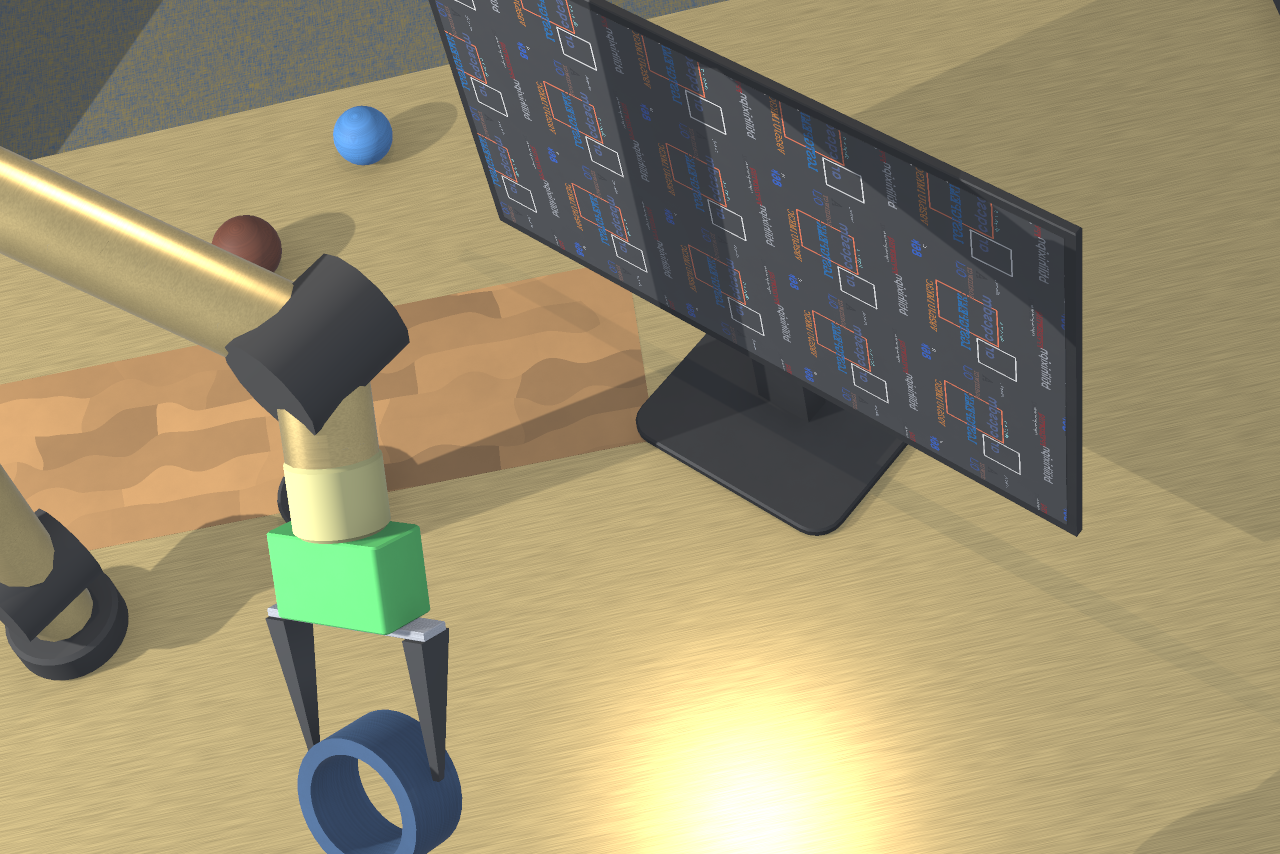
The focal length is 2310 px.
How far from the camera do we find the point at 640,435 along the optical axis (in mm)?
2044

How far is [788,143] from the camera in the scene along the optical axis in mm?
1668

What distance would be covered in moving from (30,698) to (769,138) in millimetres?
826

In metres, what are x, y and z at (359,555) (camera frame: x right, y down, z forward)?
(-0.172, 0.079, 1.415)

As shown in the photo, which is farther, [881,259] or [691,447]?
[691,447]

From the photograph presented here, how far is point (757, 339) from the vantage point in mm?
1937

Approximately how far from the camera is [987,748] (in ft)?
5.991

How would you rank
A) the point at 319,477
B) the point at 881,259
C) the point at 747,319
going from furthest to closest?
the point at 747,319 → the point at 881,259 → the point at 319,477

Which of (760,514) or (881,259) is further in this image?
(760,514)

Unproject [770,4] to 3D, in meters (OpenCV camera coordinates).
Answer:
(0.131, -0.425, 2.321)

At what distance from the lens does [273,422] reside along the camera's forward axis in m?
2.121

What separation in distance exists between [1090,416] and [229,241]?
0.813m

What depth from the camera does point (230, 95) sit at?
144.66 inches

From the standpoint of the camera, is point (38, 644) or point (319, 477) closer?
point (319, 477)

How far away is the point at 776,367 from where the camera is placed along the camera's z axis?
1954mm

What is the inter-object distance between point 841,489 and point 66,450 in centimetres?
72.5

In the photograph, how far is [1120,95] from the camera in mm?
2183

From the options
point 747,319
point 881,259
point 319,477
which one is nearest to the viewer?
point 319,477

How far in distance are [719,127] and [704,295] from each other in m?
0.252

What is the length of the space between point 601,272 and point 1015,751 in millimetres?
560

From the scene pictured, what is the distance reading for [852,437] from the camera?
6.560 ft

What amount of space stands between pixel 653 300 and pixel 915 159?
1.579 ft

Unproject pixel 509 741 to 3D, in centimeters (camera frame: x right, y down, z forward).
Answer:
(-10.7, 25.9, 189.6)
